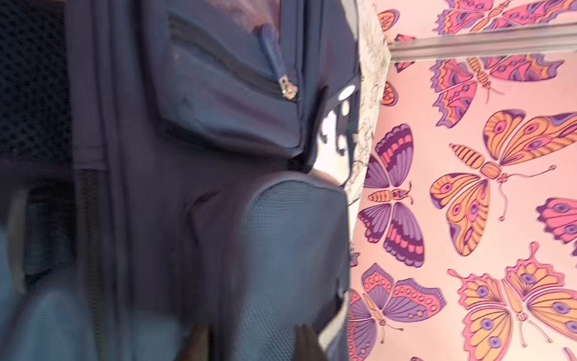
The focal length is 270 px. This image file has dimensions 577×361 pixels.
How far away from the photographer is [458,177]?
673mm

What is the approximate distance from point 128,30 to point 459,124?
0.750 metres

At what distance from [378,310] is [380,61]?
0.563m

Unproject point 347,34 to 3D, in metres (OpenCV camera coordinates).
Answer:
(0.053, -0.130, 0.269)

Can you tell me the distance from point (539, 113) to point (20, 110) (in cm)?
81.0

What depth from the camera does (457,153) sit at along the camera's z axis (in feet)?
2.230

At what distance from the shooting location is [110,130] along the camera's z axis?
7.6 centimetres

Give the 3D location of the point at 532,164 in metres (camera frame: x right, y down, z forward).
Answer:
(0.483, -0.029, 0.619)

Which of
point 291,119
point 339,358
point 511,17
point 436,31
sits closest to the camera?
point 291,119

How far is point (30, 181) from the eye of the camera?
0.300ft

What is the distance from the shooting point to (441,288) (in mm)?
660

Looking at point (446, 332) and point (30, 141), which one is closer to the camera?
point (30, 141)

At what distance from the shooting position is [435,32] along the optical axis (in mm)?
681

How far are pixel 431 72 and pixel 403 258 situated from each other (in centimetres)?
43.3

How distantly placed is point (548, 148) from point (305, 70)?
25.31 inches

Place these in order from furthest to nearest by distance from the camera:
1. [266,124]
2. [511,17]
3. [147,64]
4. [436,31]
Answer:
[436,31] → [511,17] → [266,124] → [147,64]

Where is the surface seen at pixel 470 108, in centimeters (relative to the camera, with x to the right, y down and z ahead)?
(40.5, -15.1, 67.8)

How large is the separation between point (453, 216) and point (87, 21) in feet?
2.433

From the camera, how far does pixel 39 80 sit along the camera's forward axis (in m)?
0.092

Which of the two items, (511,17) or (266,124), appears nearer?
(266,124)

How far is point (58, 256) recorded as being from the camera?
9.6cm

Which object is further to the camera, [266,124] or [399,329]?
[399,329]

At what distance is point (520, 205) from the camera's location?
0.619m
